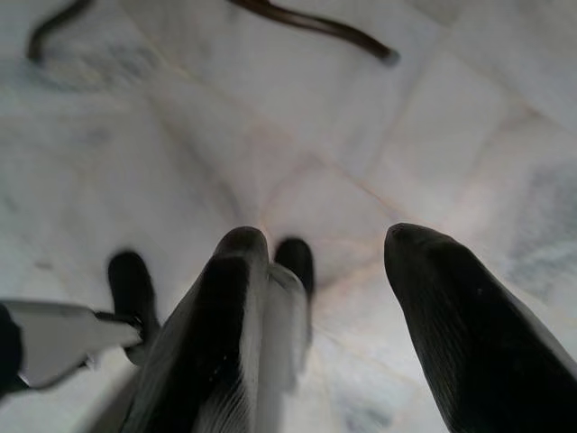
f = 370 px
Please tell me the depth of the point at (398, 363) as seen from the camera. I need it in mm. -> Estimated at 624 millimeters.
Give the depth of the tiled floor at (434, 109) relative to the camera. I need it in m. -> Somewhere near 0.621 meters.
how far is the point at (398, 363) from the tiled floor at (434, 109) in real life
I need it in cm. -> About 43.9 centimeters, straight-line.
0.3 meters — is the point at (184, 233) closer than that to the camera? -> Nope
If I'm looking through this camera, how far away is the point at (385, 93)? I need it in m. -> Somewhere near 0.625 meters.
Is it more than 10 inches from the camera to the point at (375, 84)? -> Yep
